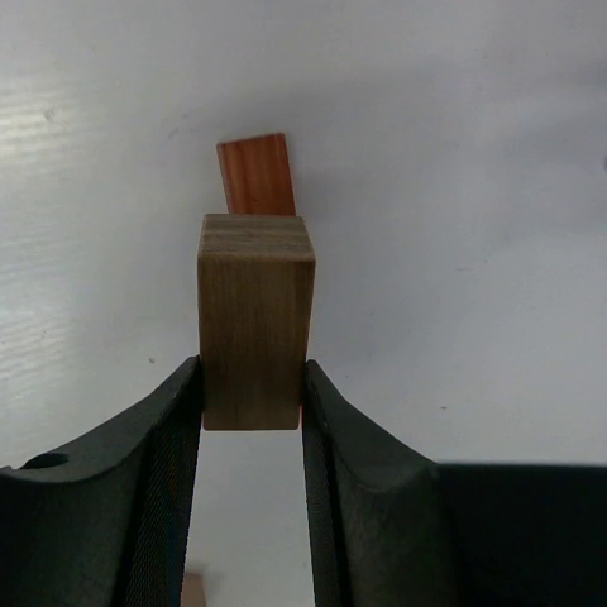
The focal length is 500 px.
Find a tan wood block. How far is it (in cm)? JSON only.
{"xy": [254, 258], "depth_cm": 12.2}
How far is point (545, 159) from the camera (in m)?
0.274
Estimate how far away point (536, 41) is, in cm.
25.1
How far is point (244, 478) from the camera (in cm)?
28.9
